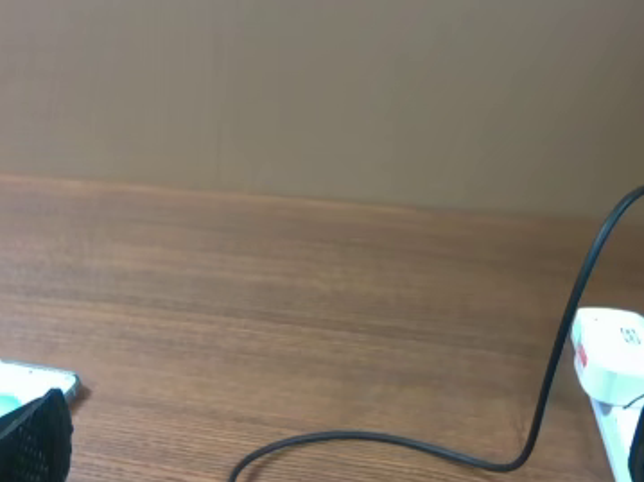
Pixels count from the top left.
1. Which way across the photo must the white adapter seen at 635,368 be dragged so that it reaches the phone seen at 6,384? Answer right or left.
left
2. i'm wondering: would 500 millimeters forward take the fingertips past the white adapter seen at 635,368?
Yes.
